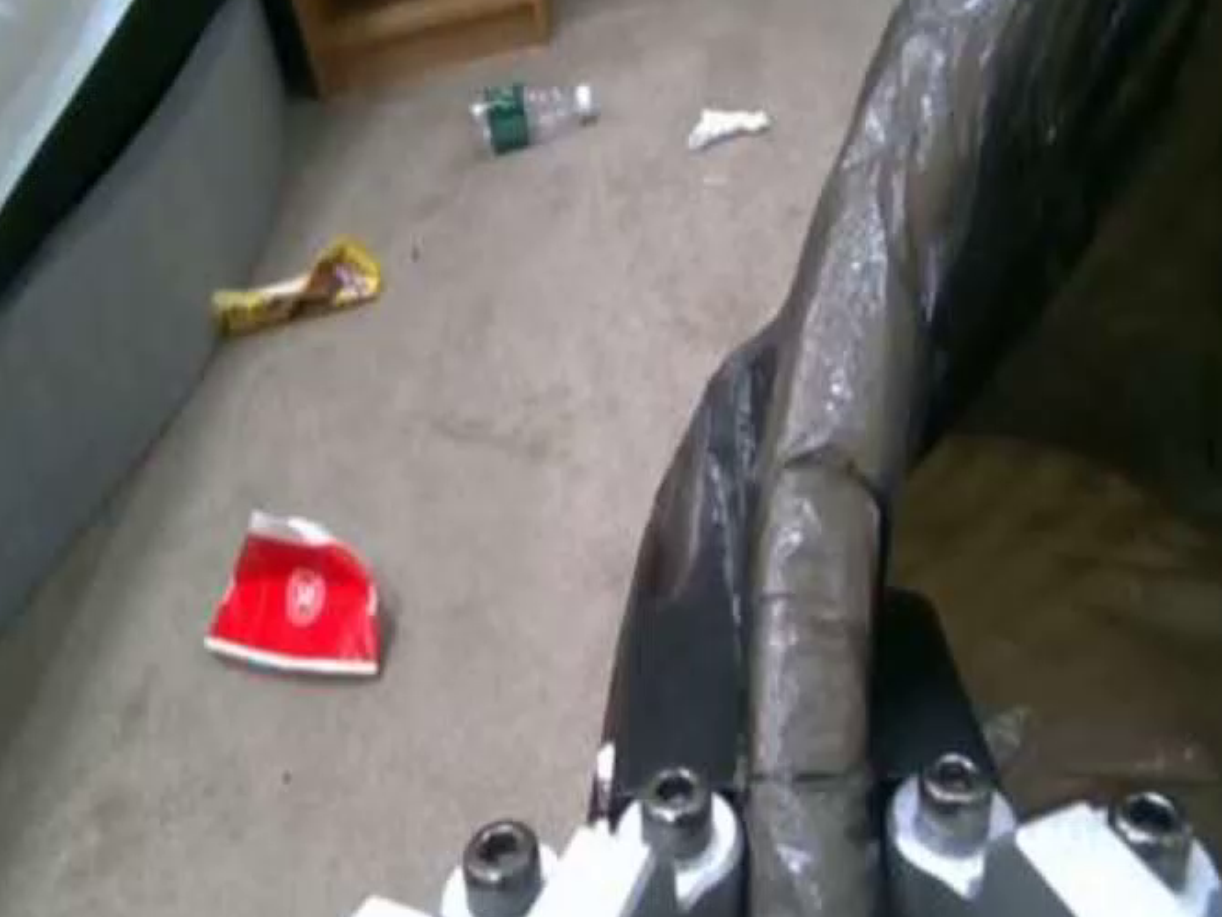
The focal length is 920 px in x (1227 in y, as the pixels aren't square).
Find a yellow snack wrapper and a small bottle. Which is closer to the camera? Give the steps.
Yellow snack wrapper: pixel (342, 278), depth ≈ 110.2 cm
Small bottle: pixel (520, 116), depth ≈ 127.0 cm
Depths: 110.2 < 127.0
Answer: yellow snack wrapper
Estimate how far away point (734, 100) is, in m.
1.28
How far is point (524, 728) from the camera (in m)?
0.69
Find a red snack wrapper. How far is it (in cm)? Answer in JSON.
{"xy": [300, 600], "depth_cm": 76.8}
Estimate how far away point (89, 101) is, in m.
0.90
